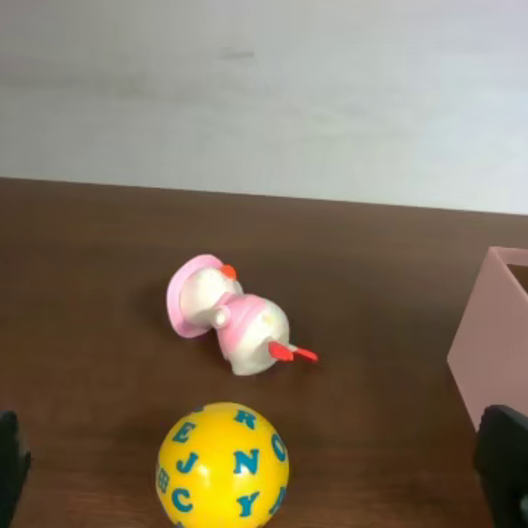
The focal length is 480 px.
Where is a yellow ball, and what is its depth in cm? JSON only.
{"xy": [222, 467], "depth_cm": 22.2}
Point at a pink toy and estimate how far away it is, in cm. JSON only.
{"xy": [210, 302], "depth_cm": 35.0}
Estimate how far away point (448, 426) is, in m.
0.317
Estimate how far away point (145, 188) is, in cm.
61.4
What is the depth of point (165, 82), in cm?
55.4
